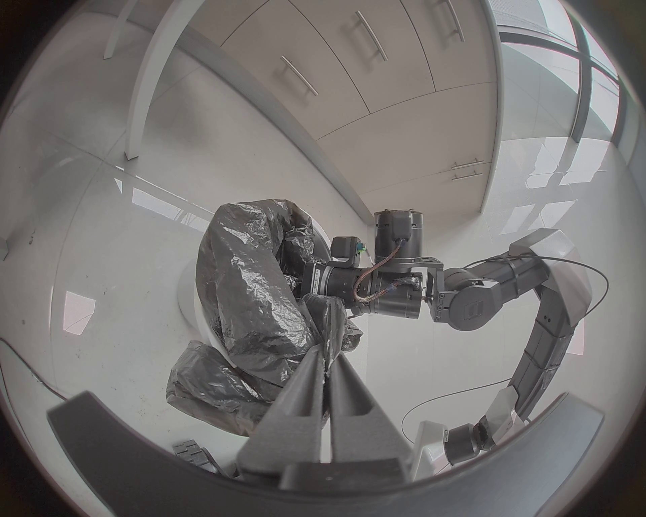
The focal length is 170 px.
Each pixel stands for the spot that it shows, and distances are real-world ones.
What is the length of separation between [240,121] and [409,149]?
0.611 metres

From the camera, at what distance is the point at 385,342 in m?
0.936

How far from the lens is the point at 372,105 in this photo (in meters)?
0.426

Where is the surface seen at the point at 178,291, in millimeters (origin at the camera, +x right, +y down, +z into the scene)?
(-281, 63, 280)

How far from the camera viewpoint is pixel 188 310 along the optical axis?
11.15 inches

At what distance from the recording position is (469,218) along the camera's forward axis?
84.6 centimetres

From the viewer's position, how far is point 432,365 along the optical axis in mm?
747

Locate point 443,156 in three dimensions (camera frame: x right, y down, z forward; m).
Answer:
(0.488, -0.413, 0.548)

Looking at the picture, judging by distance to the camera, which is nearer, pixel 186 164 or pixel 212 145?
pixel 186 164

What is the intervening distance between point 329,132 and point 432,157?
421 millimetres

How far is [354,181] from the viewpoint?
776 millimetres

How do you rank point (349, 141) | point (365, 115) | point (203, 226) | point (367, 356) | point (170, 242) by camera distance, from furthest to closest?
point (367, 356) → point (349, 141) → point (365, 115) → point (203, 226) → point (170, 242)

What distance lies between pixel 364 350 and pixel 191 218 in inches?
40.88

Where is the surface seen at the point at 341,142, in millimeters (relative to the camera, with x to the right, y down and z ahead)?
(73, -437, 576)

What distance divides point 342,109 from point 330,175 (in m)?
0.371

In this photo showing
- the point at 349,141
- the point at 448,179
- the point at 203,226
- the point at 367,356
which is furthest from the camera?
the point at 367,356

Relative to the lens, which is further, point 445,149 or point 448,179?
point 448,179

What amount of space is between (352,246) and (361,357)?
36.33 inches

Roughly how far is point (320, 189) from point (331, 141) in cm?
23.6

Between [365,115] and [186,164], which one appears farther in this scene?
[365,115]

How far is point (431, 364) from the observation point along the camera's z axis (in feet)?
2.471

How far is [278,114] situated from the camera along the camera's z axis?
52.0 centimetres

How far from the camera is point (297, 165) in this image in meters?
0.658
